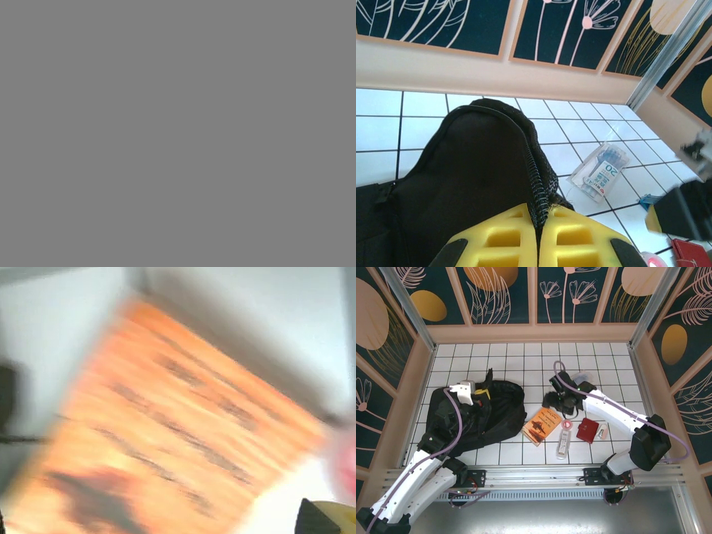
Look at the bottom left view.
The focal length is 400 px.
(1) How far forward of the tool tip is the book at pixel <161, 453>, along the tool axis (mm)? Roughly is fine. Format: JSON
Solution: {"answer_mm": 91}
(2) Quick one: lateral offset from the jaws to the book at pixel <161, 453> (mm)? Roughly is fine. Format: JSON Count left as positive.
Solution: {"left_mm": -8}
